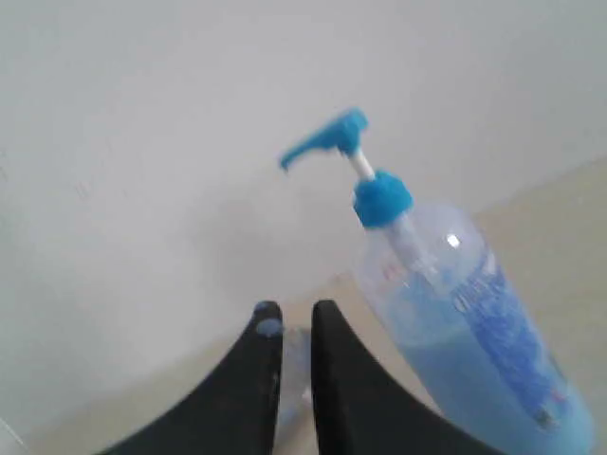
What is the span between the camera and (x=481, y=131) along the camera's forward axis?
0.604m

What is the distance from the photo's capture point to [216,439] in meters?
0.062

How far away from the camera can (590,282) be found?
43.4 cm

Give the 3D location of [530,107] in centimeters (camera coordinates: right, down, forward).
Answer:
(28.2, -12.4, 58.2)

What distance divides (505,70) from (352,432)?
593 millimetres

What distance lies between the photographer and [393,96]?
603 mm

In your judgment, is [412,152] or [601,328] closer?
[601,328]

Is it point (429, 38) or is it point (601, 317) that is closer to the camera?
point (601, 317)

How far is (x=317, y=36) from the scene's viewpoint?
583 mm

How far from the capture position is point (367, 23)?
0.571m

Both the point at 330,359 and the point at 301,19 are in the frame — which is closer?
the point at 330,359

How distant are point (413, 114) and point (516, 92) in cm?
12.4

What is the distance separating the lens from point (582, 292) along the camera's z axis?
1.414 feet

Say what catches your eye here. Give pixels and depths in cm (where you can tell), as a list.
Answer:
- bottle [456, 312]
- soap blob [269, 328]: 10.4 cm

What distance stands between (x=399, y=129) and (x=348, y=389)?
22.48 inches

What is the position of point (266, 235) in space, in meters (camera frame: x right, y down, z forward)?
(-0.053, 0.042, 0.699)

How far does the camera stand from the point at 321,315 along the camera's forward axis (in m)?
0.114

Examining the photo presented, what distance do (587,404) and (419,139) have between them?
0.370 metres
